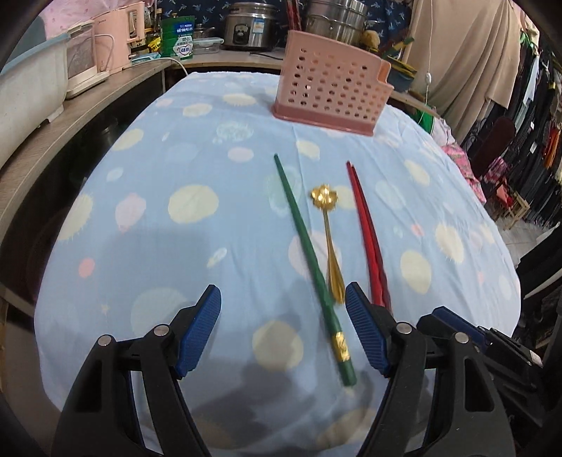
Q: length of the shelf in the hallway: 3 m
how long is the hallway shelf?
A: the hallway shelf is 3 m long.
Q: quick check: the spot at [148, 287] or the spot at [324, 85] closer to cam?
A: the spot at [148, 287]
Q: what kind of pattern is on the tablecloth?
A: polka dots
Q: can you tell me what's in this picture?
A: a robot gripper is over a table with a light blue dotted cloth, where a few thin stick-like items lie near a pink basket, with kitchen stuff in the background.
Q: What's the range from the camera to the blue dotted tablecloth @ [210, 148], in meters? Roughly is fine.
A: 0.23 meters
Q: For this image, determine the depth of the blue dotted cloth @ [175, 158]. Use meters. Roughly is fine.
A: 0.22 meters
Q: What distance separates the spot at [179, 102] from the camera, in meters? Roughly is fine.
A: 0.30 meters
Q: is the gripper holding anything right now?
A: no, it doesn't look like the gripper is holding anything.
